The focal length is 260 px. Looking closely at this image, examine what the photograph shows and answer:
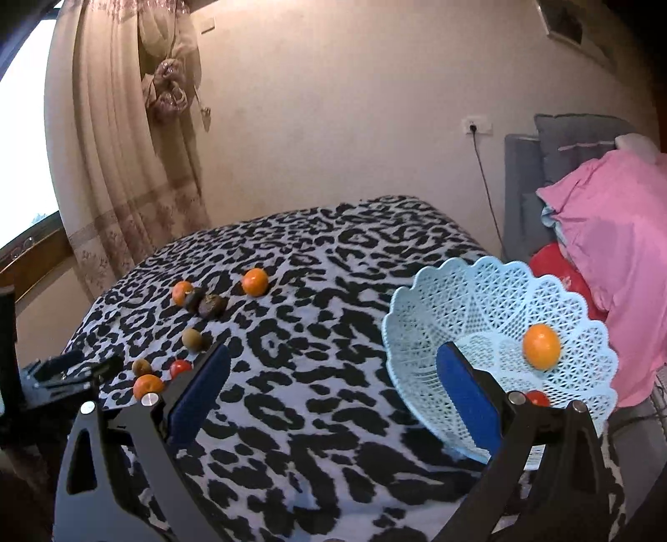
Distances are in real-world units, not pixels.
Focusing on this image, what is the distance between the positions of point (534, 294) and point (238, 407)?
0.320 metres

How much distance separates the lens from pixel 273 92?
1017 millimetres

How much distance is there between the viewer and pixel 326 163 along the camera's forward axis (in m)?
1.187

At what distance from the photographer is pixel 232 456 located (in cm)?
15.8

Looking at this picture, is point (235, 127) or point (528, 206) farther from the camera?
point (235, 127)

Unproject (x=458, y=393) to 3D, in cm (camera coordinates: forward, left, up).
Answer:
(8.7, -5.2, -4.9)

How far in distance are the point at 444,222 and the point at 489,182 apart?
1005 mm

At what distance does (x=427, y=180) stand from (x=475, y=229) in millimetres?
395

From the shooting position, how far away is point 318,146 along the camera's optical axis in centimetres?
114.8

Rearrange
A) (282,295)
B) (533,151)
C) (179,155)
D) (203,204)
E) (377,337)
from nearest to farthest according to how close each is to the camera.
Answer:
(377,337), (282,295), (533,151), (179,155), (203,204)

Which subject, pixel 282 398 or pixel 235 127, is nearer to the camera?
pixel 282 398

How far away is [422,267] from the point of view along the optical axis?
1.123 ft

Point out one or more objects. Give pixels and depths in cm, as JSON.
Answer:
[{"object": "basket", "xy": [438, 300], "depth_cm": 23.7}, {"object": "leopard-print cover", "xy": [317, 367], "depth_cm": 23.4}]

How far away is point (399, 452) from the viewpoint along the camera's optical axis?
149 millimetres

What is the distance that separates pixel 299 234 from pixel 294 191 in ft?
2.757

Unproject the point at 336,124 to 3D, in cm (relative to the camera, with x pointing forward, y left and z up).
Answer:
(108.9, -3.1, 71.6)

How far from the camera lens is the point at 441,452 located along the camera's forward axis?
13.9 cm

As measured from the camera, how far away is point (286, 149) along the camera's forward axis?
1.166 metres
